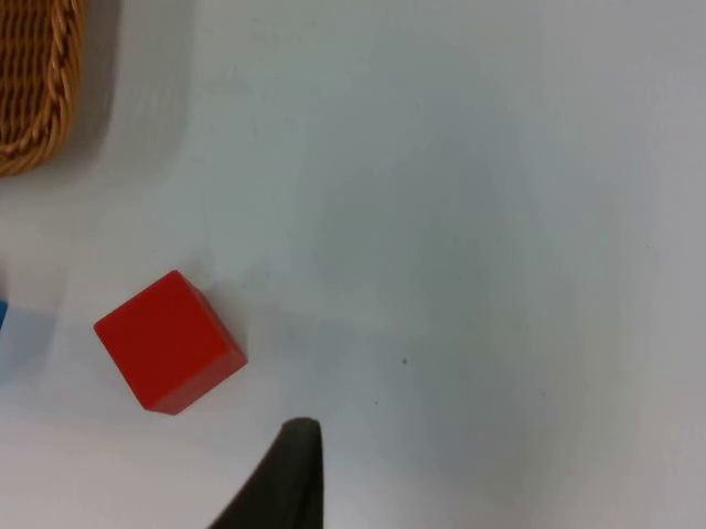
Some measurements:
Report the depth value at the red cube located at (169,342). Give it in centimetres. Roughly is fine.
Close to 32 cm.

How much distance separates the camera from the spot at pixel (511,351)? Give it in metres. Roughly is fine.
Roughly 0.36 m from the viewpoint.

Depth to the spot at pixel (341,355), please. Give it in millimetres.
That's 366 mm.

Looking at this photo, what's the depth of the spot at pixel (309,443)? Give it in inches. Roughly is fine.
4 in, roughly.

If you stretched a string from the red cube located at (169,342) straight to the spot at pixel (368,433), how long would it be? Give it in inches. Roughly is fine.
Close to 4 in.

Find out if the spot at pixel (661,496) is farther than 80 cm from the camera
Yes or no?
no

